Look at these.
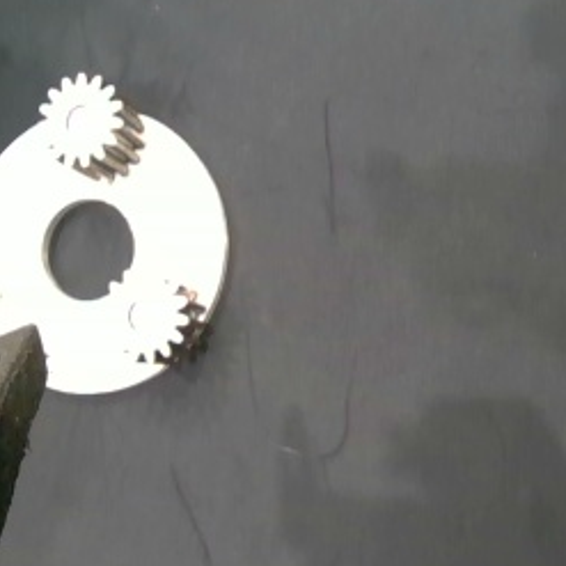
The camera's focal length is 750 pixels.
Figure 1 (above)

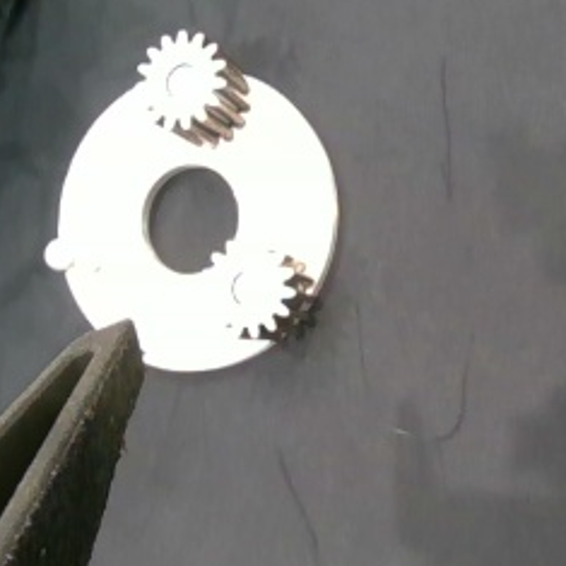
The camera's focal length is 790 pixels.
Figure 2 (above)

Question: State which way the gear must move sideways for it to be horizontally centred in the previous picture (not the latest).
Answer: right

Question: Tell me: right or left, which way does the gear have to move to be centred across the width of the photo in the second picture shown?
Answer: right

